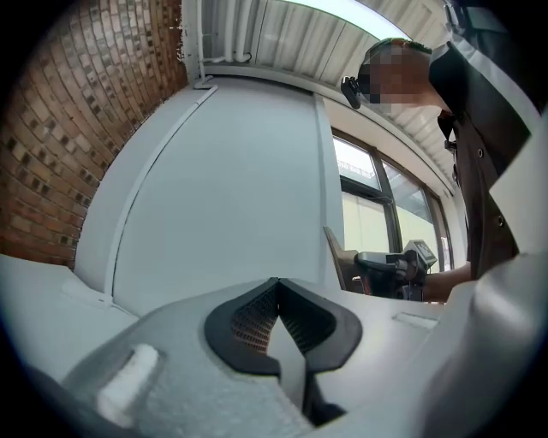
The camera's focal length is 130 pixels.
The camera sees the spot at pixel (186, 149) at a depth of 55 cm.
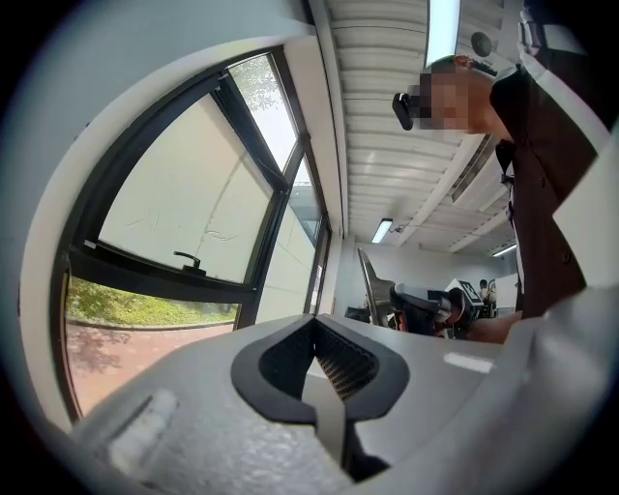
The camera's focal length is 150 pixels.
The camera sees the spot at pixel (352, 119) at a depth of 136 cm.
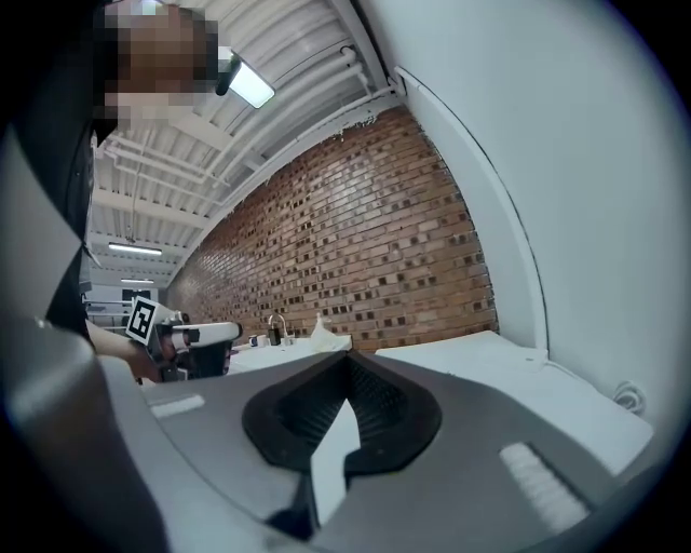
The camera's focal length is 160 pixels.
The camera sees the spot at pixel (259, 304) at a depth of 136 cm.
